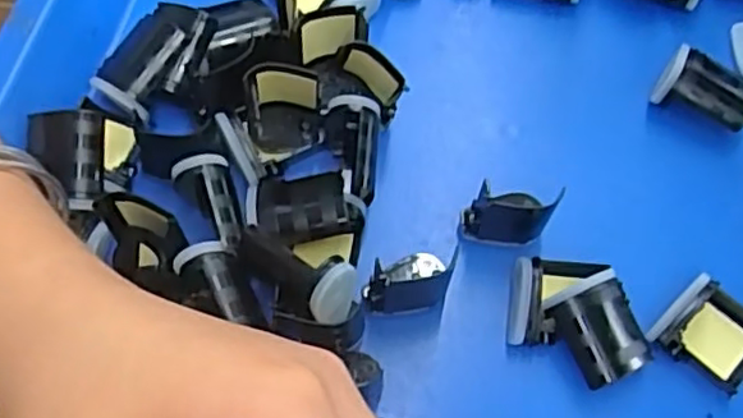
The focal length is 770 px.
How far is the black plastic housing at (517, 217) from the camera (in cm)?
32.5
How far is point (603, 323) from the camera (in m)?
0.294
